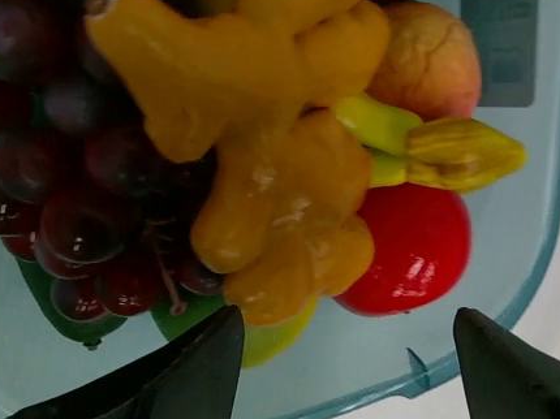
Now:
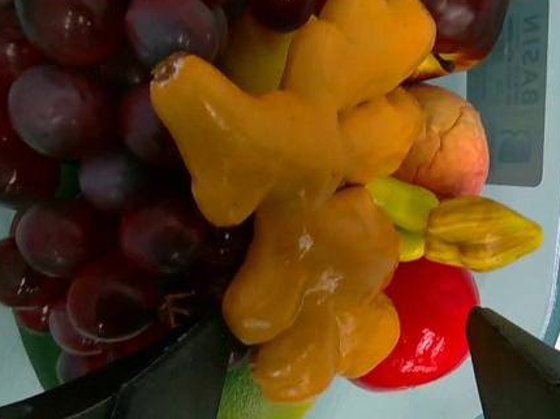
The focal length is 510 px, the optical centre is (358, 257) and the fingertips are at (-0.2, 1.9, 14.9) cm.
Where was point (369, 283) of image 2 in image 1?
[338, 208]
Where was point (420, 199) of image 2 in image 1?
[399, 121]
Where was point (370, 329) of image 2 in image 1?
[343, 252]
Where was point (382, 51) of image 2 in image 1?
out of view
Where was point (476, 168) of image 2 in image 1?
[464, 89]
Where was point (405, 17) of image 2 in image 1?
out of view
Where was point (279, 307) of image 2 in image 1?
[247, 237]
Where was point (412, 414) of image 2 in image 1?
[403, 337]
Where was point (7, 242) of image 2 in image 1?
out of view
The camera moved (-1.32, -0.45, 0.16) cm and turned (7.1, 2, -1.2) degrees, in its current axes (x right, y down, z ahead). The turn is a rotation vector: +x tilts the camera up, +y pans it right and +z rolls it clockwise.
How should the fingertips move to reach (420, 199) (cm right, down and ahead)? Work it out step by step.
Match in image 1: (399, 121)
Lens distortion: small
Without the rotation = (399, 121) rotated by (-7.1, -2, 1.2) degrees = (382, 188)
Parallax in x = 382 - 420 = -38 px
Pixels from centre = 382 - 358 = 24 px
Depth = (focal length * move right - pixels from centre * move ahead) / parallax = (510 * (-1.32) - 24 * 0.16) / (-38) = (-673.2 - 3.84) / (-38) = -677.04 / (-38) = 17.8 cm
Right of the camera = (x - centre x) * depth / focal length = (420 - 358) * 17.8 / 510 = 2.2 cm
Down from the camera = (y - centre y) * depth / focal length = (199 - 257) * 17.8 / 510 = -2.0 cm
Offset = (right, down, depth) - fingertips = (2.2, -2.0, 17.8) - (-0.2, 1.9, 14.9) = (2.4, -3.9, 2.9) cm
Between the fingers? no
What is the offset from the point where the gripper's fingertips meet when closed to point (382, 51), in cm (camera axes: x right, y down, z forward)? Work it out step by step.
Match in image 1: out of view, so can't triangulate
Estimated depth ≈ 13.6 cm
Right of the camera = (x - centre x) * depth / focal length = (382 - 358) * 13.6 / 510 = 0.6 cm
Down from the camera = (y - centre y) * depth / focal length = (51 - 257) * 13.6 / 510 = -5.5 cm
Offset = (right, down, depth) - fingertips = (0.6, -5.5, 13.6) - (-0.2, 1.9, 14.9) = (0.8, -7.4, -1.3) cm
Between the fingers? no
